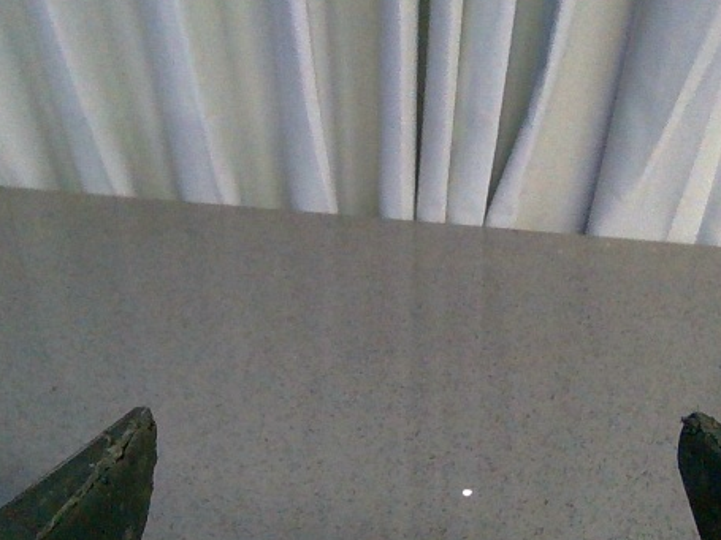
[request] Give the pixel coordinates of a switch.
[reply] I don't see a switch.
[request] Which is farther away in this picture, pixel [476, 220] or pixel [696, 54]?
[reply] Pixel [476, 220].
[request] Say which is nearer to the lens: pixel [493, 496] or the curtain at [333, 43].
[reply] Pixel [493, 496].
